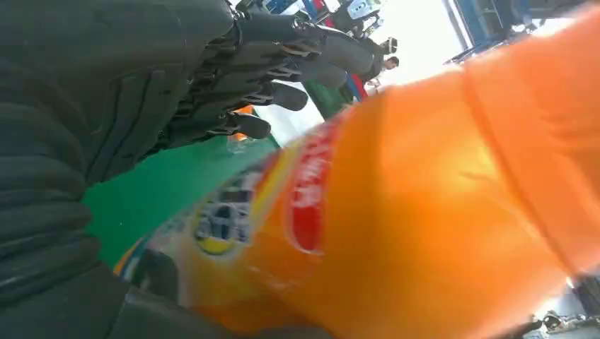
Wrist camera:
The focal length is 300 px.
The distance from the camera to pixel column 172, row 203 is 36.0 centimetres.
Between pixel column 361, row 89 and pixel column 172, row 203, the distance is 126.5 centimetres.
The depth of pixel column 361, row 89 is 146.6 centimetres.
